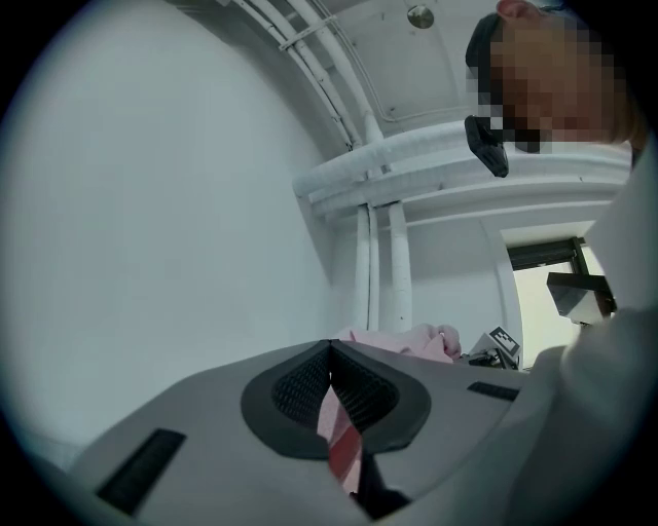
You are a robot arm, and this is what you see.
| the spot at (269, 173) z distance from camera | 60.5 centimetres |
| depth to the spot at (259, 184) | 56.8 centimetres |
| more distant: the spot at (307, 155) or the spot at (335, 136) | the spot at (335, 136) |
| farther from viewpoint the spot at (369, 243) vs the spot at (281, 336) | the spot at (369, 243) |
| Euclidean distance the spot at (307, 155) to the spot at (264, 134) | 27.3 centimetres |
